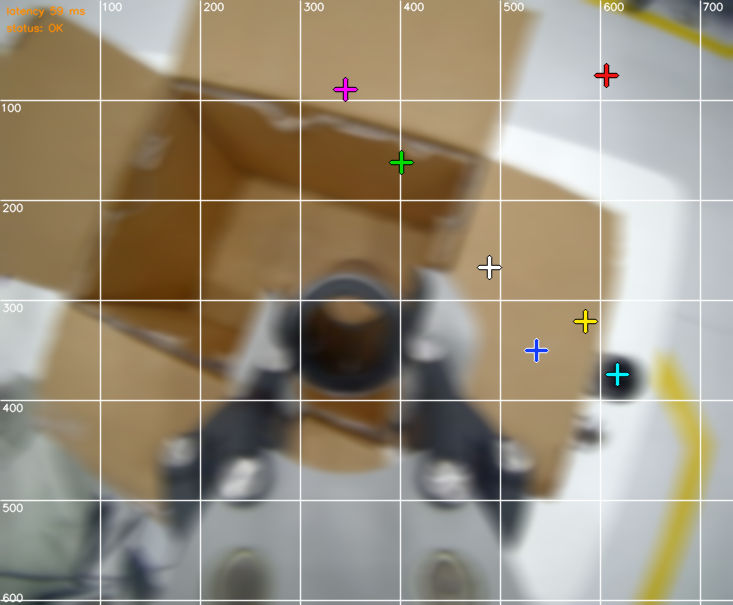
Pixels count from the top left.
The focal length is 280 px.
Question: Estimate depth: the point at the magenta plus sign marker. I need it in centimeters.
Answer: 21.9

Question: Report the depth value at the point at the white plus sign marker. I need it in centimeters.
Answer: 20.1

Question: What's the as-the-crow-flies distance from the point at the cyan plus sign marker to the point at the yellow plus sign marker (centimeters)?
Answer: 15.3

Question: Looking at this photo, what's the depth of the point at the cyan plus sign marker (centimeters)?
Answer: 27.0

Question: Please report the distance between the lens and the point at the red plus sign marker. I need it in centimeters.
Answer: 103.0

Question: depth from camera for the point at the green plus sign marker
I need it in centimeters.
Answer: 24.9

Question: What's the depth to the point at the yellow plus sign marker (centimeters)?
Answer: 19.1

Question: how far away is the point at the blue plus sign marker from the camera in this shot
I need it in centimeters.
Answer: 19.1

